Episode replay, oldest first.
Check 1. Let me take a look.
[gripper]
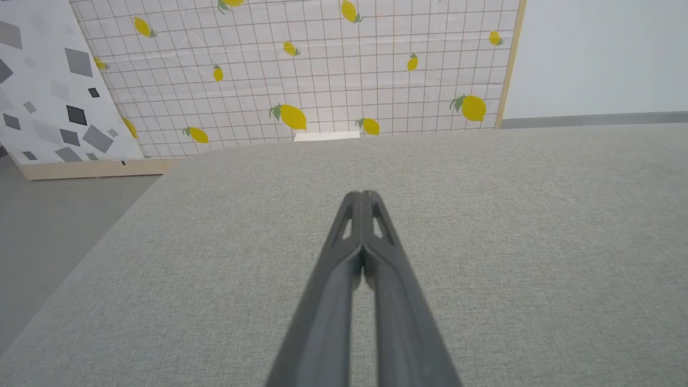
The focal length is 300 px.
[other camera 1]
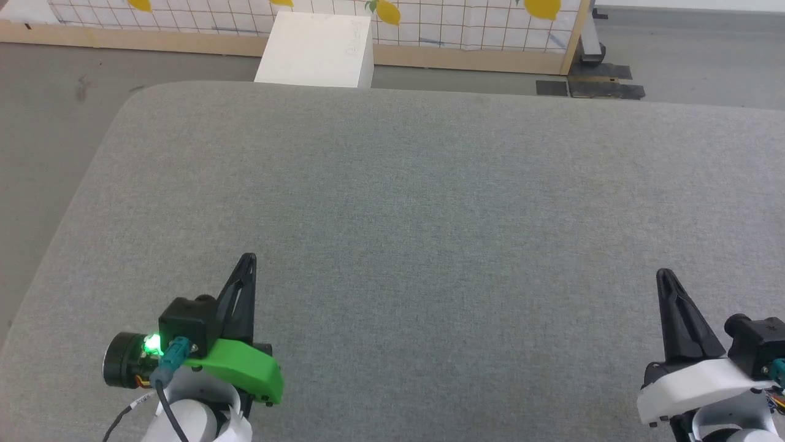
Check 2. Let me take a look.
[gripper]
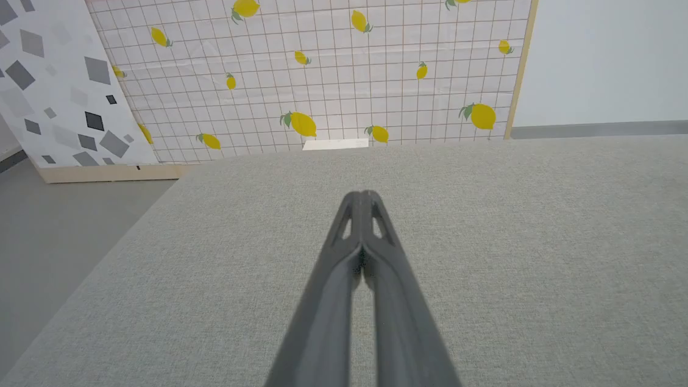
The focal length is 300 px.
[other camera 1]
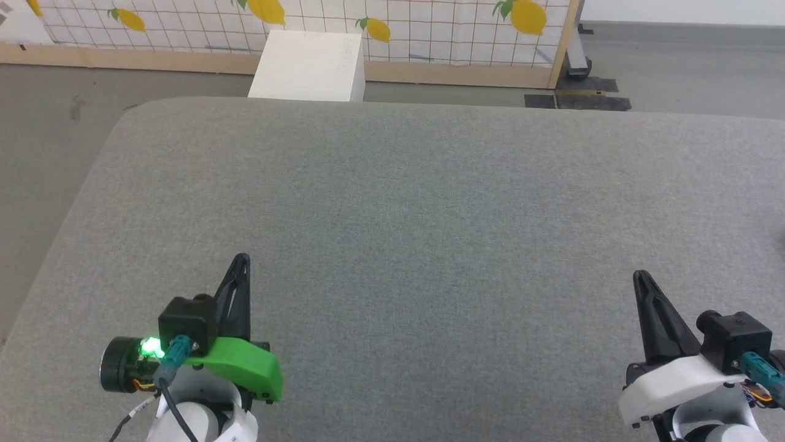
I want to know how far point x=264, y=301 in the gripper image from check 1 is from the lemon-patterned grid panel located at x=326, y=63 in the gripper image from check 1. about 0.778 m
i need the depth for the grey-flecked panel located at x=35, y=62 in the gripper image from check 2 about 0.908 m
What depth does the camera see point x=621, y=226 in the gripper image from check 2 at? about 0.288 m
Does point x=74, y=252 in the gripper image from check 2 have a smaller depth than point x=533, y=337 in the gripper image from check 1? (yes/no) no
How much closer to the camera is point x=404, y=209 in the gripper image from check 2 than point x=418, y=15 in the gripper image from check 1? 0.442 m
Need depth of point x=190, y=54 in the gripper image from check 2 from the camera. about 0.872 m
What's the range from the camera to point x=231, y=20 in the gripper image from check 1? about 0.800 m
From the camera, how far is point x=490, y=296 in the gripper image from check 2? about 0.244 m
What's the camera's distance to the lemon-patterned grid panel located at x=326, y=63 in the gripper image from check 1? about 0.865 m
